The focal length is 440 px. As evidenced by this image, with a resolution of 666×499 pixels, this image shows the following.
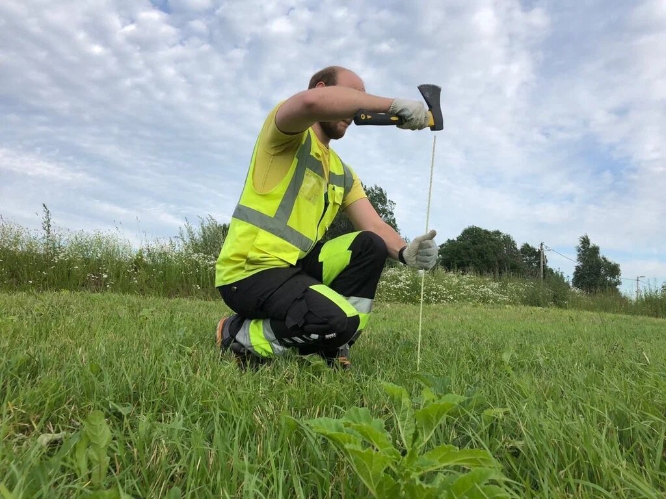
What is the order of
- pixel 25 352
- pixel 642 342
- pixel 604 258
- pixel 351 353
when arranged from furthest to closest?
pixel 604 258 → pixel 642 342 → pixel 351 353 → pixel 25 352

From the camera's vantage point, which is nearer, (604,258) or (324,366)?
(324,366)

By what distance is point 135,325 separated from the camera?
8.77 ft

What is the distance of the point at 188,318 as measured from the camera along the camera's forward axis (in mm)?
3363

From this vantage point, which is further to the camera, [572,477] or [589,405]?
[589,405]

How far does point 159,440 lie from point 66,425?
0.94 feet

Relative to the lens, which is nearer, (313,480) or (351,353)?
(313,480)

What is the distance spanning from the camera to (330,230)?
29750mm

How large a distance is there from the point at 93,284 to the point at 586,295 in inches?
534

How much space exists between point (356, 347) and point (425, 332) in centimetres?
94

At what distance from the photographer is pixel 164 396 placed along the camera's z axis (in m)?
1.44

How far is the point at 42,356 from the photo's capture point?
166 centimetres

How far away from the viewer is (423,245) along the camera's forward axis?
97.8 inches

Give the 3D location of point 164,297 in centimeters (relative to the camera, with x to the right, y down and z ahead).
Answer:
(-238, 68, 620)

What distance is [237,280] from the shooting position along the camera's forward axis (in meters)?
2.26

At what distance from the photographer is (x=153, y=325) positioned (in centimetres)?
266

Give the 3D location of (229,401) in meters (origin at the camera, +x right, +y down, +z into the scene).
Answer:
(-0.32, 0.46, 1.34)

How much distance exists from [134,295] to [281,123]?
14.7ft

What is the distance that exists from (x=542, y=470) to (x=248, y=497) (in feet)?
2.21

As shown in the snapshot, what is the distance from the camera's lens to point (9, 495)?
0.70 m

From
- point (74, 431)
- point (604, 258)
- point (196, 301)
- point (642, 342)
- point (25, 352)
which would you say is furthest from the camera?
point (604, 258)

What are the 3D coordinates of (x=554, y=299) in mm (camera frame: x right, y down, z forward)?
(6691, 1503, 13250)

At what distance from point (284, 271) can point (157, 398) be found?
3.10 feet
